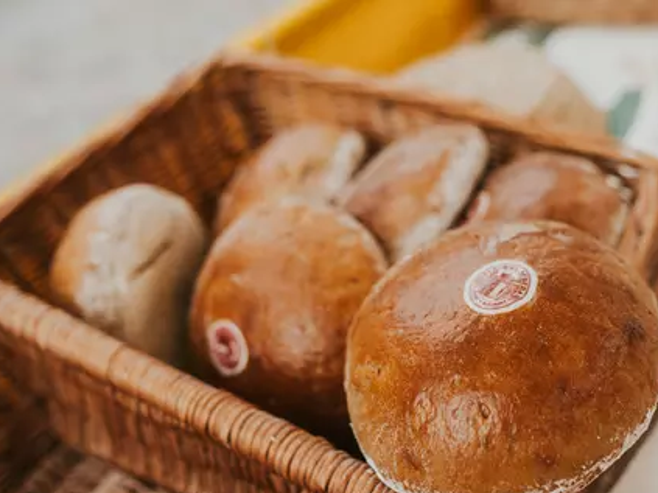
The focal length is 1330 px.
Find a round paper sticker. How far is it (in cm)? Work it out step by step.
Location: (500, 286)
Opposite edges: (464, 296), (537, 276)
Size in the image = √((537 − 464)² + (296 − 276)²) = 76 px
Real size ≈ 3.1 cm
Distance from the camera = focal length × real size / size in the image = 1330 × 3.1 / 76 = 54.2 cm
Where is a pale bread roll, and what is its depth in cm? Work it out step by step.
Location: (133, 266)
Opposite edges: (122, 188), (145, 352)
Size in the image = √((145 − 122)² + (352 − 188)²) = 166 px
Real size ≈ 8.4 cm
Distance from the camera = focal length × real size / size in the image = 1330 × 8.4 / 166 = 67.3 cm
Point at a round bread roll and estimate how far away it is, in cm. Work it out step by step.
Location: (504, 369)
Opposite edges: (355, 434), (654, 300)
Size in the image = √((654 − 355)² + (434 − 300)²) = 328 px
Real size ≈ 13.1 cm
Distance from the camera = focal length × real size / size in the image = 1330 × 13.1 / 328 = 53.1 cm
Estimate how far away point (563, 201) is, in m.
0.66
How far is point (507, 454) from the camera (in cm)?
51.8
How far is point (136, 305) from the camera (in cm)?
67.3
